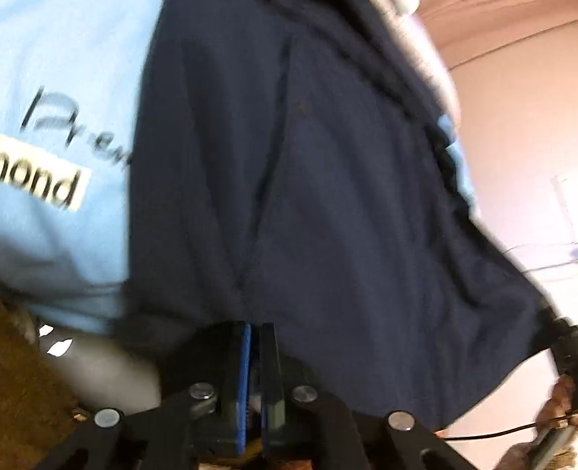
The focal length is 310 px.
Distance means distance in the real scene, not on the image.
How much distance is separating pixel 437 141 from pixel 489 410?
1.01 m

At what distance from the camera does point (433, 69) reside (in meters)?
0.80

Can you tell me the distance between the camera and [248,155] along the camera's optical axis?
131mm

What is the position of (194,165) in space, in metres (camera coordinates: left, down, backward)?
(0.036, -0.027, -0.113)

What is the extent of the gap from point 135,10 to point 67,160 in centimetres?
8.5

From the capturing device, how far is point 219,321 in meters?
0.11

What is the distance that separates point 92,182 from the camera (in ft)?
0.29

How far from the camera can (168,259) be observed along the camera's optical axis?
0.346 ft

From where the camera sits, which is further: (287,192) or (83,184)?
(287,192)

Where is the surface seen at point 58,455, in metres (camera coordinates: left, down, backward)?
(0.050, 0.049, -0.040)

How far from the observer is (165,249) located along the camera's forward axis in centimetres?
10.5

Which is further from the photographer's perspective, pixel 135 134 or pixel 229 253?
pixel 229 253

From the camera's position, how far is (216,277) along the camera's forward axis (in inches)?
4.41

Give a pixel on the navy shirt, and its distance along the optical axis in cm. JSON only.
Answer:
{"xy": [311, 188], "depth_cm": 15.2}

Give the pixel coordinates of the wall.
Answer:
(551,128)

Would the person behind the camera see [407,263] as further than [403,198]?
No

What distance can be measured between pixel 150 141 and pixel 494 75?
1.83m

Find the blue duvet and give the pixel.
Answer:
(12, 78)

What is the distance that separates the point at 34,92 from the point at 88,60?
26mm

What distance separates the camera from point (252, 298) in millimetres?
125
